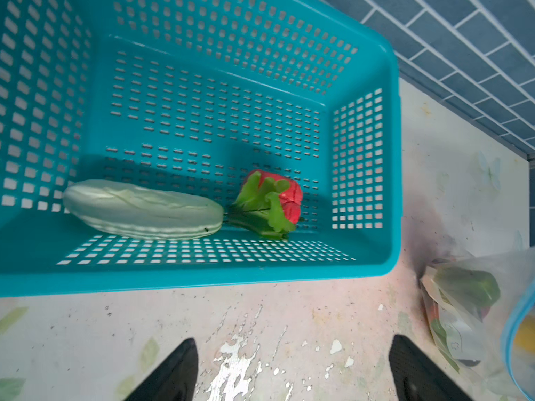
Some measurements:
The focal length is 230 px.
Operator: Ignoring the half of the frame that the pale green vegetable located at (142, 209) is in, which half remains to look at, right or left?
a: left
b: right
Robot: b
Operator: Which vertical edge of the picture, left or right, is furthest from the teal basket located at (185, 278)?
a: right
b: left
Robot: a
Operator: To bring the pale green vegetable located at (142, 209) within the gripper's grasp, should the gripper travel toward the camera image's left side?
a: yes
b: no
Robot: a
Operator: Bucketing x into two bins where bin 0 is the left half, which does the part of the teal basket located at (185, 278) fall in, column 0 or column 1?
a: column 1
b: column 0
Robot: b
